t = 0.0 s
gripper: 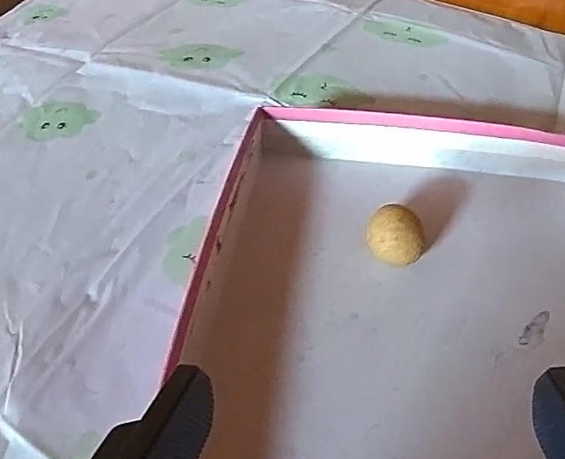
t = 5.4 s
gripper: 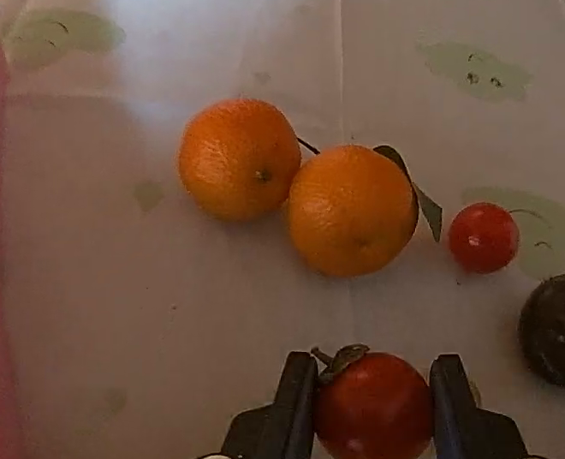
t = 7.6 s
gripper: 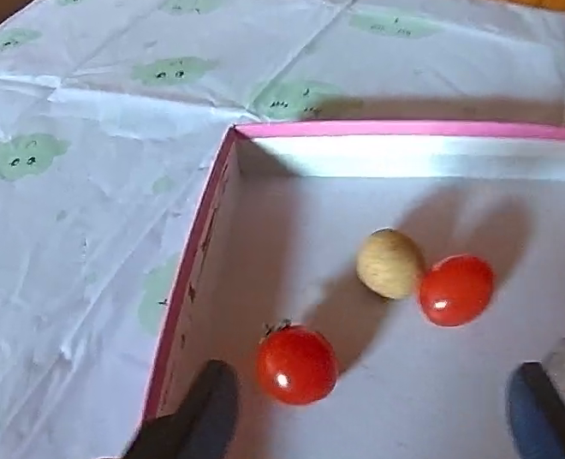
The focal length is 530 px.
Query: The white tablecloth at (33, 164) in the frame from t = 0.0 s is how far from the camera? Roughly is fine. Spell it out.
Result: Three hundred eleven millimetres
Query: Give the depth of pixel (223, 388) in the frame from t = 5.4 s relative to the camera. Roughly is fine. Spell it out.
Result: One hundred fifty millimetres
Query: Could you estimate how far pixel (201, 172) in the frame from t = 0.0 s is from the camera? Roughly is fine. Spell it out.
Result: Two hundred ninety-five millimetres
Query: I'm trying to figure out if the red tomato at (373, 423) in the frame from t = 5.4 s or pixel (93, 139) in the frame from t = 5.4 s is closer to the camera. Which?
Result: The red tomato at (373, 423) in the frame from t = 5.4 s
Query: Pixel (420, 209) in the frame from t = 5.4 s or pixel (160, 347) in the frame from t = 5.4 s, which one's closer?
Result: Pixel (160, 347) in the frame from t = 5.4 s
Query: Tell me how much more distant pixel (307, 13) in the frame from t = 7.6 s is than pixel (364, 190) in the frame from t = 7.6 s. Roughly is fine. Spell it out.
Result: One hundred forty-six millimetres
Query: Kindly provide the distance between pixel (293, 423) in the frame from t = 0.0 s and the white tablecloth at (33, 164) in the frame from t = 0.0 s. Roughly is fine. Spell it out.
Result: Two hundred thirty-four millimetres
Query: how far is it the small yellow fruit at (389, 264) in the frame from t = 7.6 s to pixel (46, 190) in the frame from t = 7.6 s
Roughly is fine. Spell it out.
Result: Two hundred nine millimetres
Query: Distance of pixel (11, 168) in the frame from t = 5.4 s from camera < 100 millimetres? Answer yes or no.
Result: No
